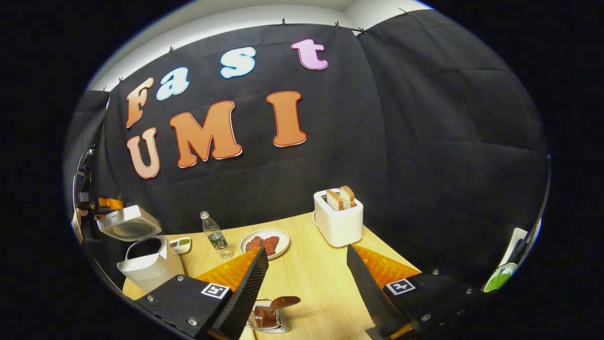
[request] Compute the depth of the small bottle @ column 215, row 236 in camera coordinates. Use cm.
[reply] 47.6
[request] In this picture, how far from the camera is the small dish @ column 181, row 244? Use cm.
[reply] 57.4
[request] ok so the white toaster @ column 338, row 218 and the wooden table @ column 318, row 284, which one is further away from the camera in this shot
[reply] white toaster
